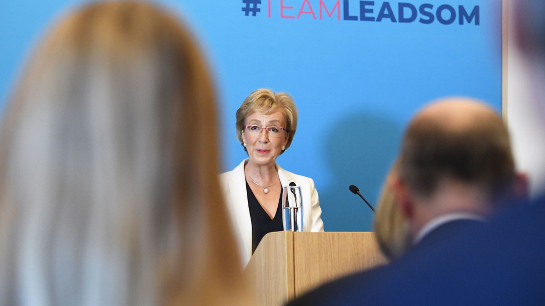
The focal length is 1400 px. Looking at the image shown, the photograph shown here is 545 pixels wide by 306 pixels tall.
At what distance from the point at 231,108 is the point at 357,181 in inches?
48.1

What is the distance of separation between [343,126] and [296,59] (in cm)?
65

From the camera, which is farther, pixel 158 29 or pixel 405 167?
pixel 405 167

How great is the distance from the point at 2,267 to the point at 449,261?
580 millimetres

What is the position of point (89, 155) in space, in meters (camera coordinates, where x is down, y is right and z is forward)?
(0.00, -0.22, 1.70)

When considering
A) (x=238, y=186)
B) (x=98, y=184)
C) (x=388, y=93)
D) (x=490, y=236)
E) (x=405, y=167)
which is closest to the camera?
(x=490, y=236)

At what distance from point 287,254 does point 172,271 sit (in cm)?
389

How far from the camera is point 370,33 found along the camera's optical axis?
11320 mm

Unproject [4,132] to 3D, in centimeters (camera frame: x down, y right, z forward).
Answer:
(-3, -34, 178)

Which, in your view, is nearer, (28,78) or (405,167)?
(28,78)

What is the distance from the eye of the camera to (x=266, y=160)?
9.87m

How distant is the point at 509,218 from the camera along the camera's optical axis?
1.35 meters

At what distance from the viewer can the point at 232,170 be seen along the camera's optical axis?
997 centimetres

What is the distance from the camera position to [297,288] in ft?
18.4

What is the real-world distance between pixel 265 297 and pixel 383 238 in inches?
147

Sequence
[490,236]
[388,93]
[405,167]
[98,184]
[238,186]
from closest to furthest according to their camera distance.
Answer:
[490,236] → [98,184] → [405,167] → [238,186] → [388,93]

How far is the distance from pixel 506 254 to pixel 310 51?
382 inches

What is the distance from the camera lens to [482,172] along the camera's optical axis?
2.22m

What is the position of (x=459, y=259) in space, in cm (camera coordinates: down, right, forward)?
(11, 19, 142)

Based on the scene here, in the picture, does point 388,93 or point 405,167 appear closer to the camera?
point 405,167

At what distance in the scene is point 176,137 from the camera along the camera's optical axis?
1766 mm

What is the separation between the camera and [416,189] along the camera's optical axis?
218 centimetres

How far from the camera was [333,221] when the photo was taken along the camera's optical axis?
426 inches
